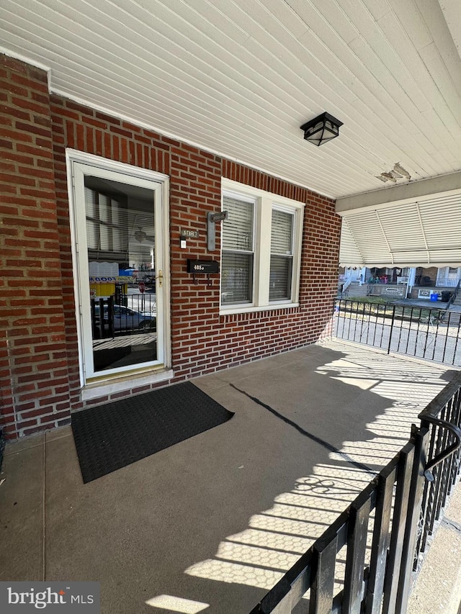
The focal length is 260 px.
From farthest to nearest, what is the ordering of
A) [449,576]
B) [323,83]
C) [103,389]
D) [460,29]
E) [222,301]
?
[222,301]
[103,389]
[323,83]
[460,29]
[449,576]

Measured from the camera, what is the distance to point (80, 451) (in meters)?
2.01

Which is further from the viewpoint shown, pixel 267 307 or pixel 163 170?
pixel 267 307

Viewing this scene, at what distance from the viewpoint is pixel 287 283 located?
4723mm

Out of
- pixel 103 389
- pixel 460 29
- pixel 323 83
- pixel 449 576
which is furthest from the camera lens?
pixel 103 389

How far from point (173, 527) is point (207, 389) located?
166 centimetres

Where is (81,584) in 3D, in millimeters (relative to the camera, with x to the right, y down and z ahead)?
(-668, 1245, 1170)

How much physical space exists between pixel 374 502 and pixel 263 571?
75cm

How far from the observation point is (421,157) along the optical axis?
3281 millimetres

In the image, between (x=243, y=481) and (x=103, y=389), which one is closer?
(x=243, y=481)

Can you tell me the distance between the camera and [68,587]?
3.80 ft

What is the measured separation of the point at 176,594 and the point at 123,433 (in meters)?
1.29

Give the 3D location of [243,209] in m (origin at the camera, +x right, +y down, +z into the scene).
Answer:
(0.19, -1.45, 3.86)

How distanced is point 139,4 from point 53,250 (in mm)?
1717

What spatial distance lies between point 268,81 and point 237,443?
2.92 metres

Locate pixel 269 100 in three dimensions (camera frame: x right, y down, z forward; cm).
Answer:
(34, -183, 230)

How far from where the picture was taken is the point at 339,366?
12.9ft

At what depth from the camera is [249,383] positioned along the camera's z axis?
10.8 feet

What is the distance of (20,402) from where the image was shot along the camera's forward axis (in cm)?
211

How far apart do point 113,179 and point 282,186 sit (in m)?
2.54

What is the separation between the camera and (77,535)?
4.53 feet

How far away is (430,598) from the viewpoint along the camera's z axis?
1.17 meters

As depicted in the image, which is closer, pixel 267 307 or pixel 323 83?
pixel 323 83
